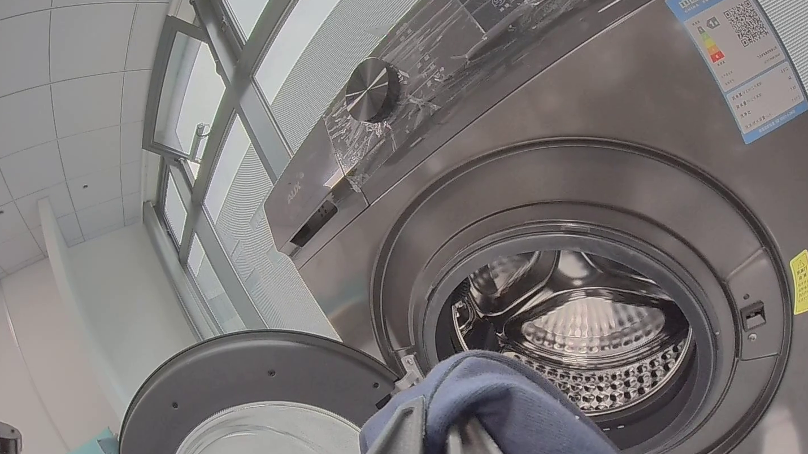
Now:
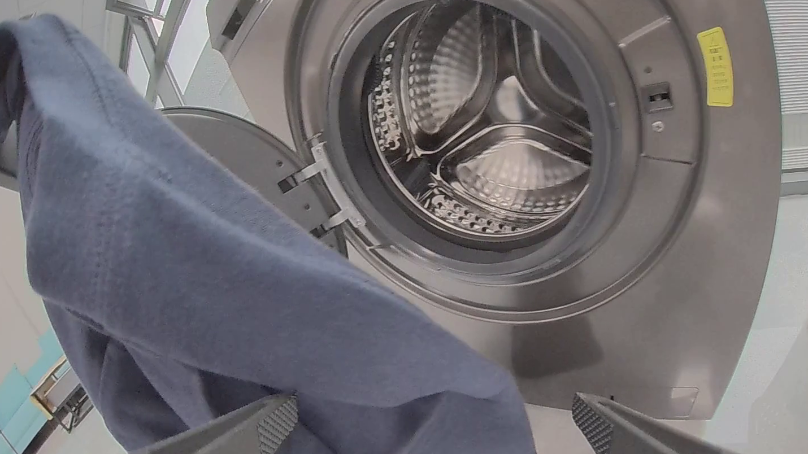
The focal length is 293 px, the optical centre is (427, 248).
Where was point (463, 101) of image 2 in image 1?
[525, 268]
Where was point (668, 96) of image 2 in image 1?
[761, 312]
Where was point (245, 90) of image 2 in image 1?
[320, 297]
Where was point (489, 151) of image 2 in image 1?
[554, 311]
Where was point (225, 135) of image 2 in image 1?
[318, 363]
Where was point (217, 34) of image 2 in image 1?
[284, 239]
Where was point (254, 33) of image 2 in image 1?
[330, 248]
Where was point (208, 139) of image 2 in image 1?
[300, 369]
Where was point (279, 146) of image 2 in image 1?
[372, 365]
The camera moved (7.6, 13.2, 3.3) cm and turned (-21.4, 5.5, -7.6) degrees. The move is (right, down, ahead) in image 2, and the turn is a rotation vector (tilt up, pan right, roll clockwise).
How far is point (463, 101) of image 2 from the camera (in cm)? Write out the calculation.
Match in image 1: (525, 268)
Lens distortion: too large to triangulate
Depth: about 52.3 cm
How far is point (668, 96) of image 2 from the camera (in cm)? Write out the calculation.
Match in image 1: (761, 312)
Lens distortion: too large to triangulate
Depth: about 15.9 cm
